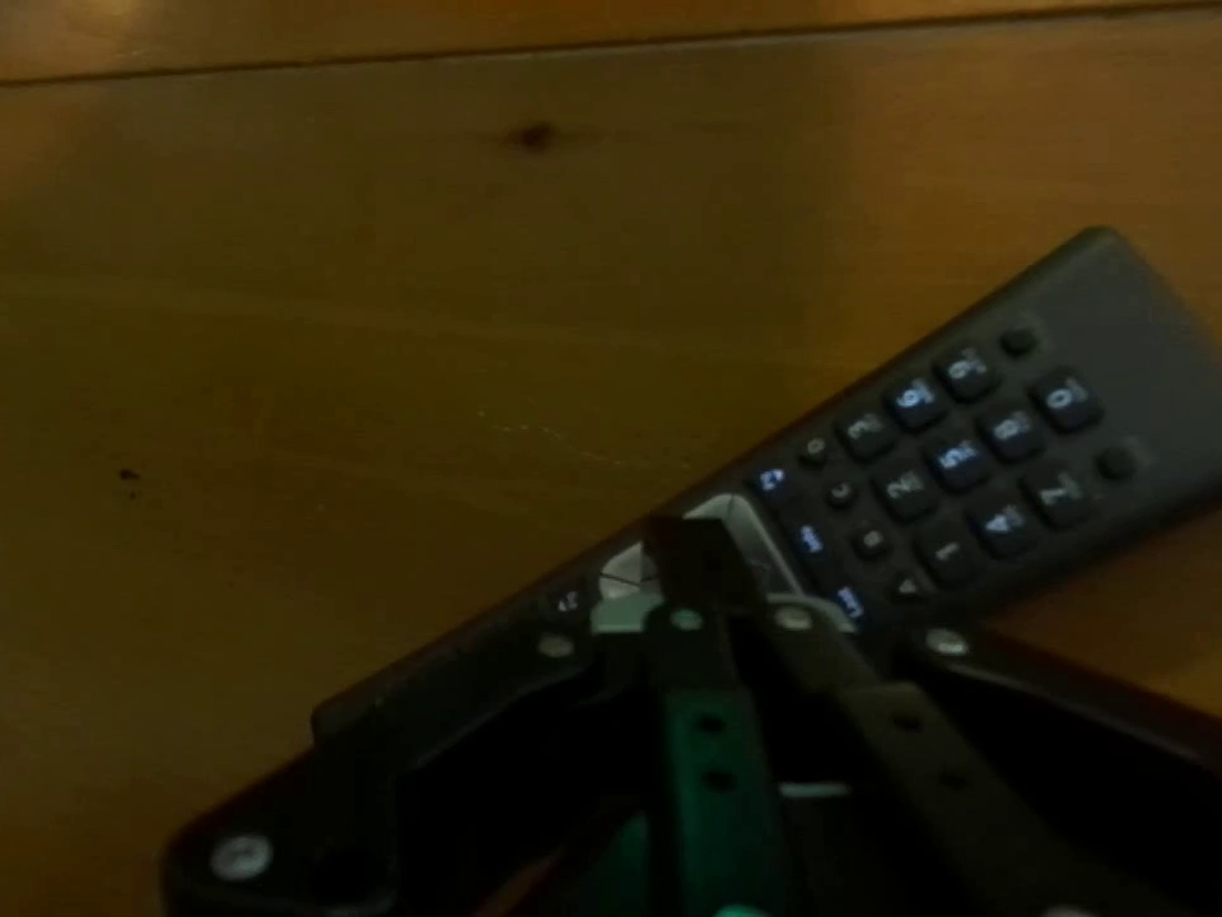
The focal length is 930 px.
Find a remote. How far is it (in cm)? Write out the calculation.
Pixel: (1063, 424)
Edges: (897, 357), (1044, 582)
Apparent span = sqrt((1044 - 897)^2 + (582 - 357)^2) = 269 px
Actual span ≈ 4.6 cm
Depth = focal length * actual span / apparent span = 930 * 4.6 / 269 = 15.9 cm
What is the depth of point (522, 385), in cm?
23.2
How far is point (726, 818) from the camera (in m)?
0.083
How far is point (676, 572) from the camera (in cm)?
14.5
